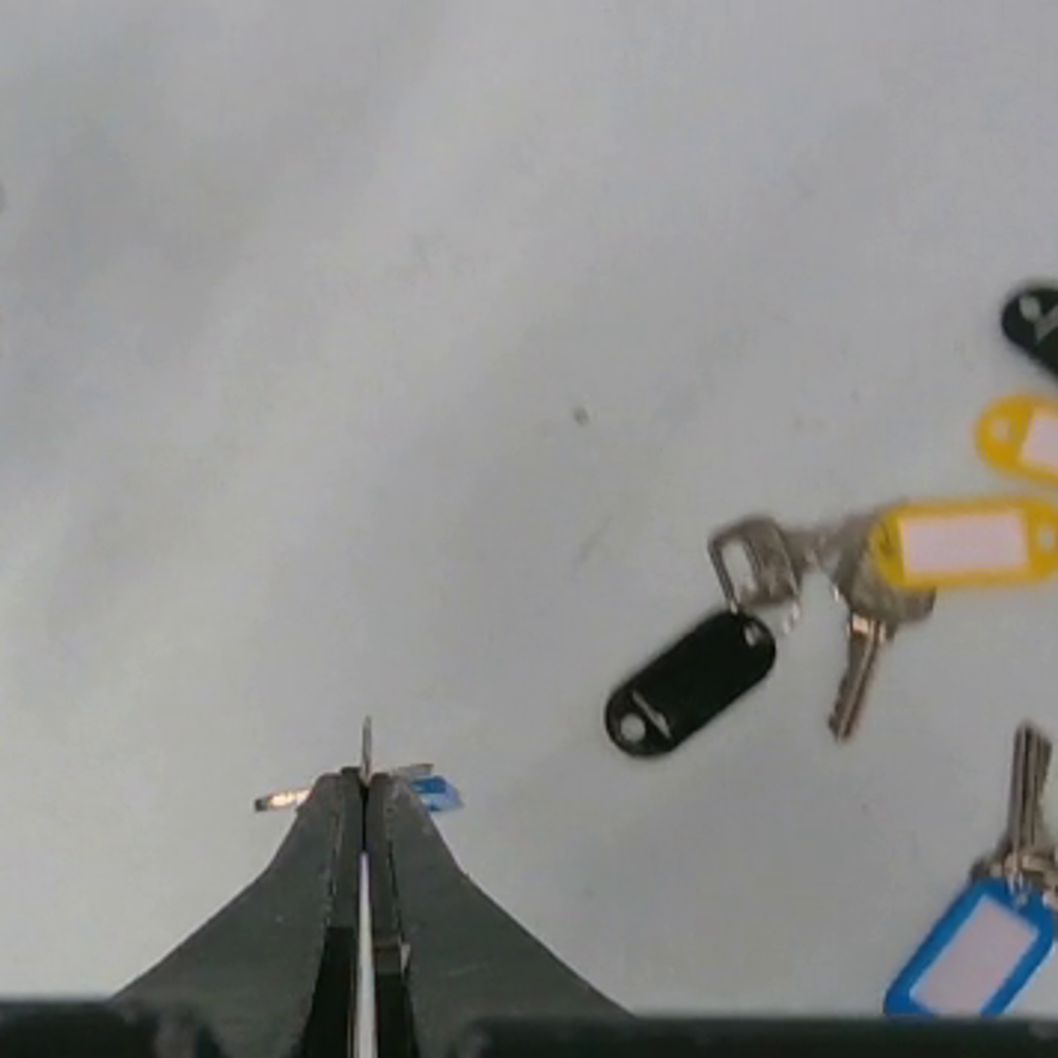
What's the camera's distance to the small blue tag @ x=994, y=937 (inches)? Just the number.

10.8

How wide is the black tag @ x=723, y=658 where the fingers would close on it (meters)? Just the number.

0.021

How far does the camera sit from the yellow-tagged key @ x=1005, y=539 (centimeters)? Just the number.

29.0

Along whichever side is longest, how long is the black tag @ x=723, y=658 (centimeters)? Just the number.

4.8

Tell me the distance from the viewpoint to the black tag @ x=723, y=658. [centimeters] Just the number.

29.6

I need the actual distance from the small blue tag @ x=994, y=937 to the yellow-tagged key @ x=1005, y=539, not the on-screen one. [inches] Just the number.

3.9

